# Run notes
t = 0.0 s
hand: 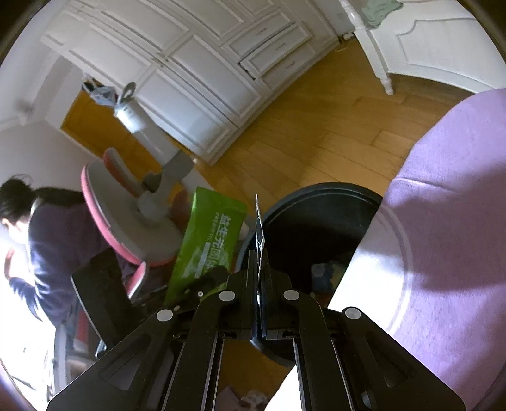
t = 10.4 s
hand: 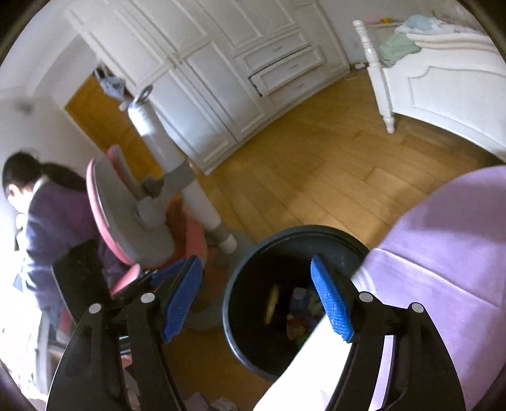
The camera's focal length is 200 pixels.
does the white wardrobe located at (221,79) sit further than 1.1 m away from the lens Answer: Yes.
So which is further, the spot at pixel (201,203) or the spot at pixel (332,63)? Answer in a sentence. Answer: I'd go with the spot at pixel (332,63).
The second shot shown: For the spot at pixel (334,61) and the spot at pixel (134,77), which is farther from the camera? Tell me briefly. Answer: The spot at pixel (334,61).
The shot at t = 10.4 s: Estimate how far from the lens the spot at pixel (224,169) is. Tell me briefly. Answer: Roughly 1.76 m.
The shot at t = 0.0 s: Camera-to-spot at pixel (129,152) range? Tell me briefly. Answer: Estimated at 2.32 m.
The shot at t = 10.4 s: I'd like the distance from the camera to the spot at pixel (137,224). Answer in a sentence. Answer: The camera is 0.53 m from the spot at pixel (137,224).
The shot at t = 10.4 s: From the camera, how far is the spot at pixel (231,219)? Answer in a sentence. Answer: The spot at pixel (231,219) sits about 1.27 m away.
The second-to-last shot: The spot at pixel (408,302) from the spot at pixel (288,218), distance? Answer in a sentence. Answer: I'd say 0.27 m.
